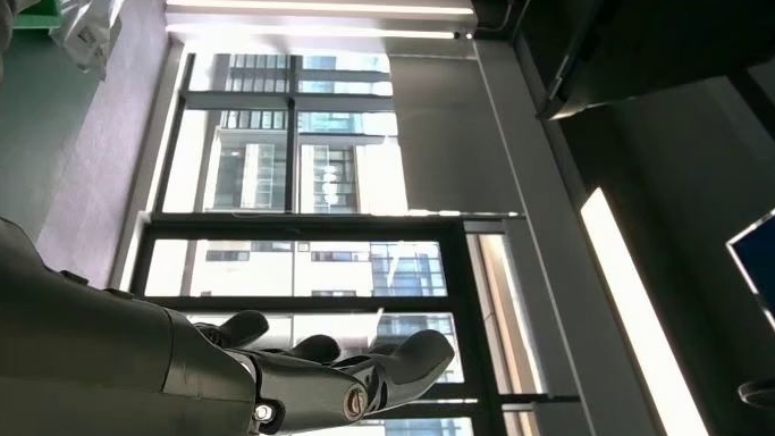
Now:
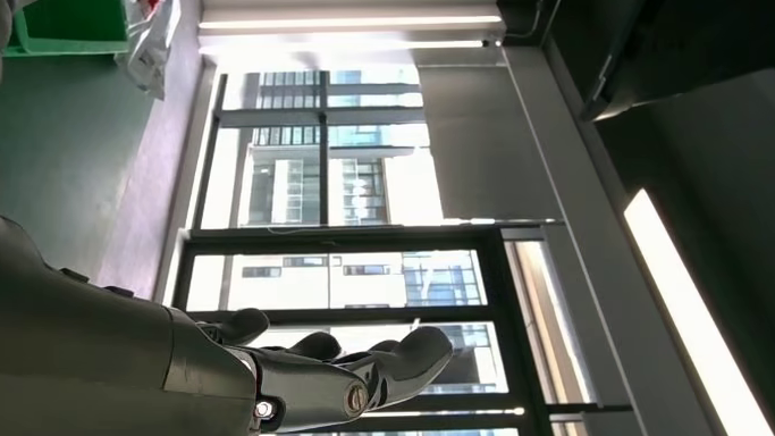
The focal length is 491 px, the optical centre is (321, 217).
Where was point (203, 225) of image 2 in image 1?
[165, 208]
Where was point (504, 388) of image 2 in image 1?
[460, 378]
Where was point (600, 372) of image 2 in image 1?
[552, 365]
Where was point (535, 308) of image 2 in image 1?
[495, 300]
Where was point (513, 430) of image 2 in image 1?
[467, 420]
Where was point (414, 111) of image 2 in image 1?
[386, 100]
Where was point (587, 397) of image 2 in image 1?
[539, 388]
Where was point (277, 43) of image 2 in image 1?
[248, 25]
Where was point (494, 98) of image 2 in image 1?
[462, 91]
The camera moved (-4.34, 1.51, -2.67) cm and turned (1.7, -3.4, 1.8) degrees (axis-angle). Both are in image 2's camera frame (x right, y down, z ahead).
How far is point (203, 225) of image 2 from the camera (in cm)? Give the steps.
Match in image 1: (165, 208)
Lens distortion: small
Corrected for the turn = (165, 208) rotated by (-1.7, 3.4, -1.8) degrees = (197, 227)
Shift in x = 197 - 203 = -6 px, too small to triangulate
Estimated depth ≈ 400.9 cm
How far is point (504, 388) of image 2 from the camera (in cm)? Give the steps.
Match in image 1: (460, 378)
Lens distortion: small
Corrected for the turn = (460, 378) rotated by (-1.7, 3.4, -1.8) degrees = (499, 393)
Shift in x = 499 - 504 = -5 px, too small to triangulate
Estimated depth ≈ 307.0 cm
